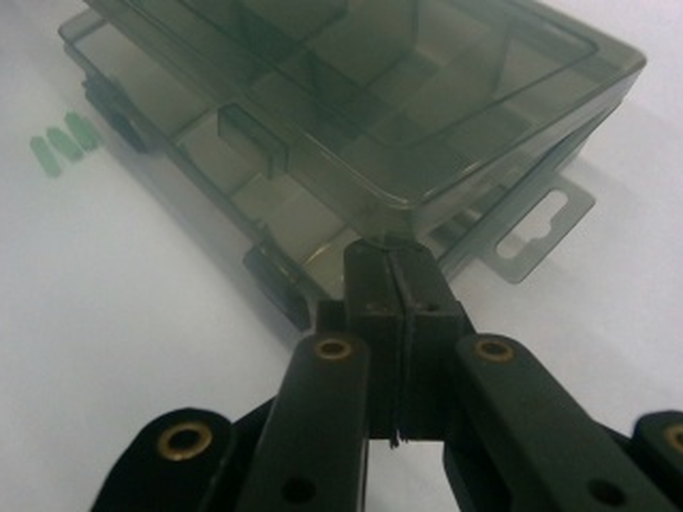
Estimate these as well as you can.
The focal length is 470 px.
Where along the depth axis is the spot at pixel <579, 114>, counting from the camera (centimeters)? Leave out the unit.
15.7
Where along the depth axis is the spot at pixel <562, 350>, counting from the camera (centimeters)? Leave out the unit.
16.3
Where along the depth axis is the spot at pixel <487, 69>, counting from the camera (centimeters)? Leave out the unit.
18.6
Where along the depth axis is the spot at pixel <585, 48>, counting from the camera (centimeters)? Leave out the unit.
17.2
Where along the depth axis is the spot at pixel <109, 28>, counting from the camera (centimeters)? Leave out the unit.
20.3
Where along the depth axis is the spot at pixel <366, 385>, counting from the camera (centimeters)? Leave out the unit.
6.5
